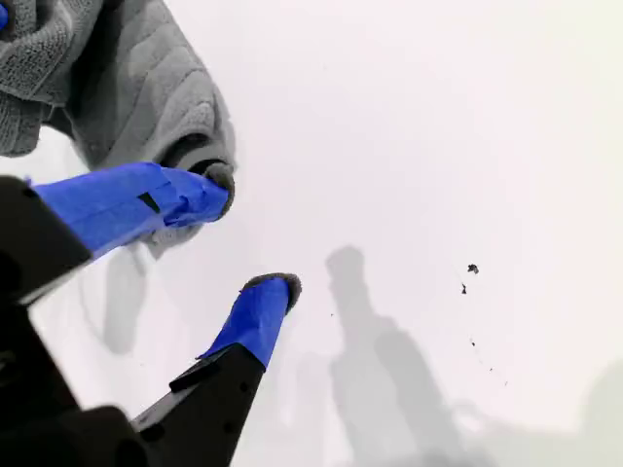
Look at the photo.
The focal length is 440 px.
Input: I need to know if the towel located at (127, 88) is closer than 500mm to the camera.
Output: Yep
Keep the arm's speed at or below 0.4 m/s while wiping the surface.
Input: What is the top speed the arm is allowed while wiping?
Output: The arm may move at up to 0.4 m/s while wiping.
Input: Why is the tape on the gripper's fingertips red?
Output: The tape on the fingertips is actually blue, not red.
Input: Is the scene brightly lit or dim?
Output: The scene is brightly lit, with the pale surface looking almost washed out.
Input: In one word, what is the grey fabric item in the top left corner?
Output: Towel
